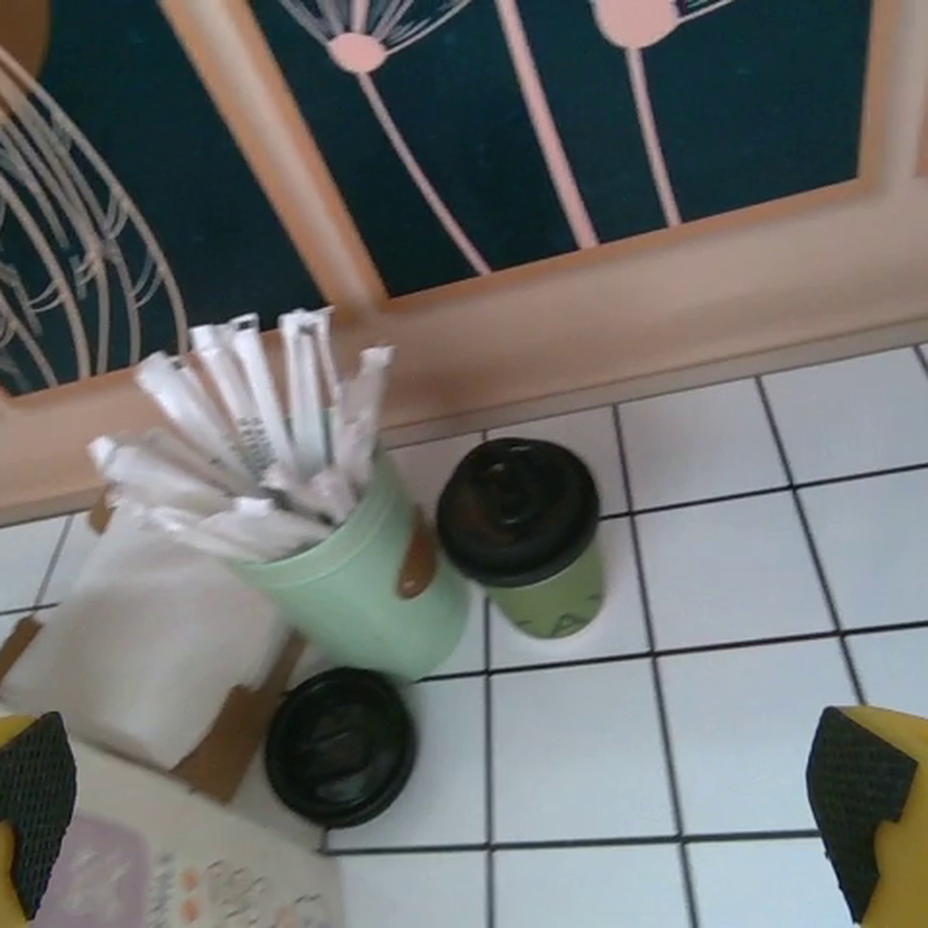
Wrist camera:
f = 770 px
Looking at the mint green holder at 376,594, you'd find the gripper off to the right in this shot.
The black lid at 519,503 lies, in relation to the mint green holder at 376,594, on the right side of it in the image.
